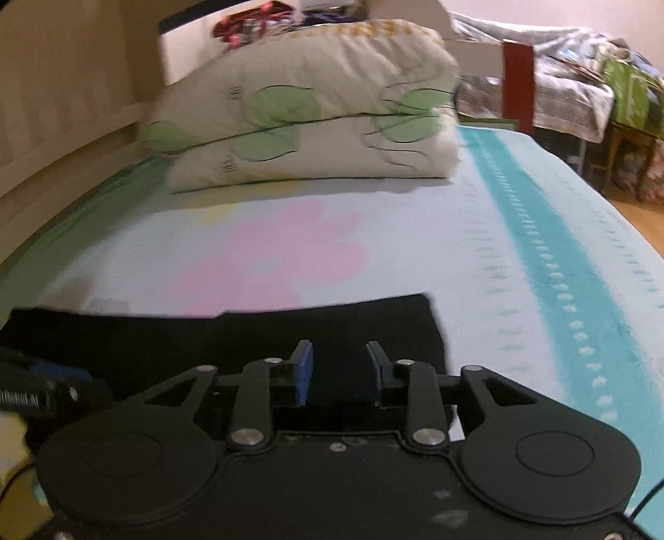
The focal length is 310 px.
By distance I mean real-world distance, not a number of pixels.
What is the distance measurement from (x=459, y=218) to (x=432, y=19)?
702 millimetres

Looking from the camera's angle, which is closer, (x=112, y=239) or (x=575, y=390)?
(x=575, y=390)

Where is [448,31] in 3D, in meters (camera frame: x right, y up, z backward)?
(0.321, 0.722, -0.655)

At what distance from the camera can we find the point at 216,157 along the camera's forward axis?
54.8 centimetres

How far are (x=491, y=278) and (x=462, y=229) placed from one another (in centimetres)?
10.2

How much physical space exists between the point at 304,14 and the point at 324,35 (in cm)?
96.2

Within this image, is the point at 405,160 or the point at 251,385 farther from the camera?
the point at 405,160

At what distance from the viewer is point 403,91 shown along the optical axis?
436 millimetres

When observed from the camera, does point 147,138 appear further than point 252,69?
Yes

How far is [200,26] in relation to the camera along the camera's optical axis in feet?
3.406

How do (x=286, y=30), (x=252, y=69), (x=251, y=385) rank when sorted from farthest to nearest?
(x=286, y=30), (x=252, y=69), (x=251, y=385)

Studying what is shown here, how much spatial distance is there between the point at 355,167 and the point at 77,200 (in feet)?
2.699

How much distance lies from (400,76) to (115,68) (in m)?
1.033

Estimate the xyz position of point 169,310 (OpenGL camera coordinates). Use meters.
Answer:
(-0.196, -0.036, -0.325)

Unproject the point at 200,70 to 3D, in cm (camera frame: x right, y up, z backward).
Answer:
(-27.5, 41.7, -47.8)

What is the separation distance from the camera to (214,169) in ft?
1.833

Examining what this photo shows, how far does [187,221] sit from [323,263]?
12.09 inches

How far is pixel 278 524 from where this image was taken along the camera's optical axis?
37mm

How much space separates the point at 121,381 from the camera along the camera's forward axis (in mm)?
227

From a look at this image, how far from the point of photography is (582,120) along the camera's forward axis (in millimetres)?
872

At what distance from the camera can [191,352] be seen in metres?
0.253

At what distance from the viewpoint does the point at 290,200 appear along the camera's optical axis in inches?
19.88

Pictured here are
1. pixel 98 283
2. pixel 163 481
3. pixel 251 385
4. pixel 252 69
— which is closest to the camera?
pixel 163 481
